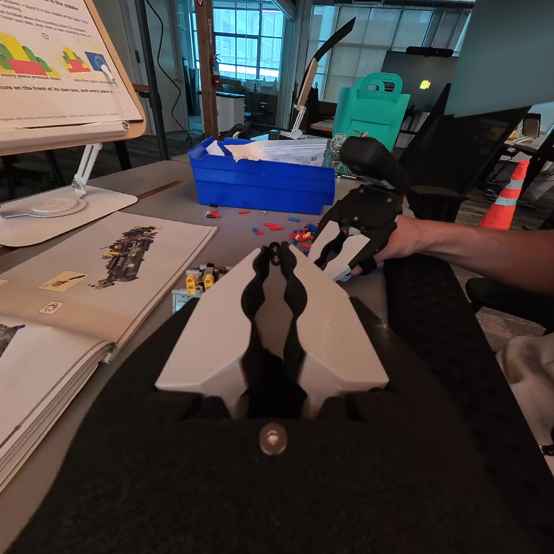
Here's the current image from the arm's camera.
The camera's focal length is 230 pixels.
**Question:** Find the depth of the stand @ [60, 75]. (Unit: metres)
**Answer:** approximately 0.323 metres

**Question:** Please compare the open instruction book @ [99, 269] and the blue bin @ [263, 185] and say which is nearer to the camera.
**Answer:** the open instruction book

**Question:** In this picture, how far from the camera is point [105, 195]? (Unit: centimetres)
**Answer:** approximately 48.1 centimetres

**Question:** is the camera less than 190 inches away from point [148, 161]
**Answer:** yes

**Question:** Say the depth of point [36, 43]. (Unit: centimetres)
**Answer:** approximately 30.2 centimetres

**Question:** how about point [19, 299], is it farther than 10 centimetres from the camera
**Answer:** yes

